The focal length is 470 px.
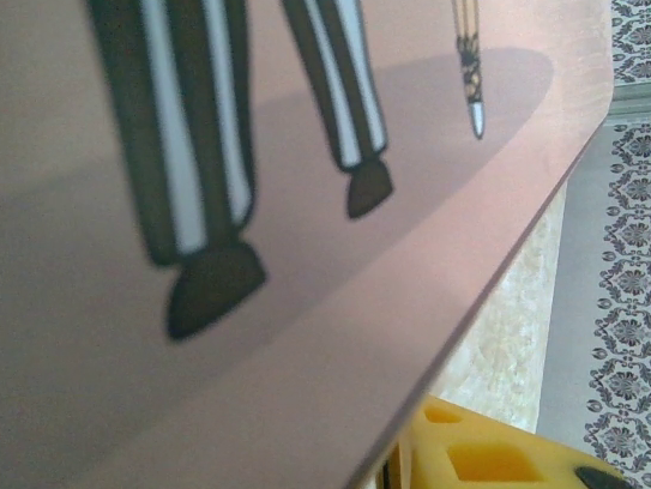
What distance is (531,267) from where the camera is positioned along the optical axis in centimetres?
42.9

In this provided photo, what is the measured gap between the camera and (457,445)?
67mm

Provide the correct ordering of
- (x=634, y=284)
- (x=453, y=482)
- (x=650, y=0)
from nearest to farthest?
(x=453, y=482) < (x=650, y=0) < (x=634, y=284)

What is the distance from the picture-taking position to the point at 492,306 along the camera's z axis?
1.113ft

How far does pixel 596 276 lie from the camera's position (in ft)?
1.87

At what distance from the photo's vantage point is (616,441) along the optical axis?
0.51m

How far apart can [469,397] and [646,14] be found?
467 millimetres

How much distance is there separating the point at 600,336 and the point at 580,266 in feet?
0.29

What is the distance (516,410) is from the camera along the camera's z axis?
41.5 centimetres

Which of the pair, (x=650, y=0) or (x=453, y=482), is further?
(x=650, y=0)

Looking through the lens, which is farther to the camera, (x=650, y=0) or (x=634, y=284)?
(x=634, y=284)

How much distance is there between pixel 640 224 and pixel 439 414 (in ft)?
2.00

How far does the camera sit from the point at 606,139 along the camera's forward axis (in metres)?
0.62

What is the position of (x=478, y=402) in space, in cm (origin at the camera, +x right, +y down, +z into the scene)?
(10.6, 10.9, 32.8)

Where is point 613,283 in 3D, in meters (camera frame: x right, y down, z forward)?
(0.344, 0.046, 0.559)

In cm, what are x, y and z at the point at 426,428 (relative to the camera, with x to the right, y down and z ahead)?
(1.5, 2.7, 7.1)

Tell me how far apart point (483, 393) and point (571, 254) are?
1.118 ft

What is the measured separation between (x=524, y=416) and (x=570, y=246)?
0.26 m

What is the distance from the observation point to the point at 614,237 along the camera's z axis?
22.65 inches

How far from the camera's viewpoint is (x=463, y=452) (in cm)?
6.5

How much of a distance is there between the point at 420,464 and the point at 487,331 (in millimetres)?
291

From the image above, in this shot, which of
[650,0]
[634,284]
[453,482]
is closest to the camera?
[453,482]
